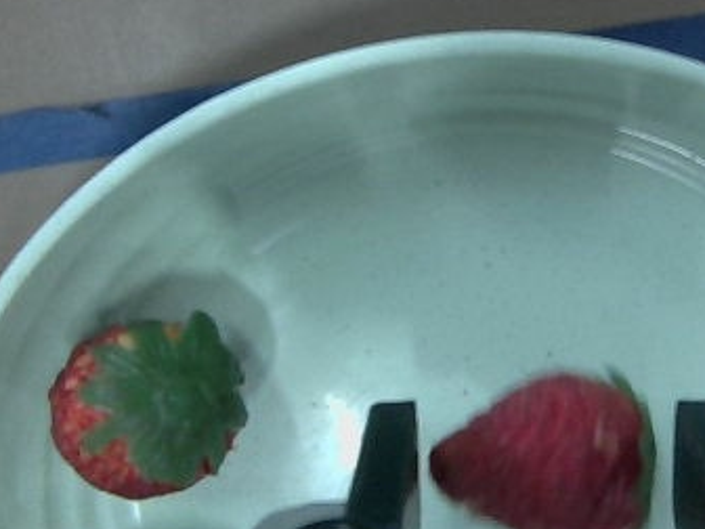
How wide must the gripper open to fit around the strawberry near (x=143, y=397) in inches? Format: JSON
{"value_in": 1.1}

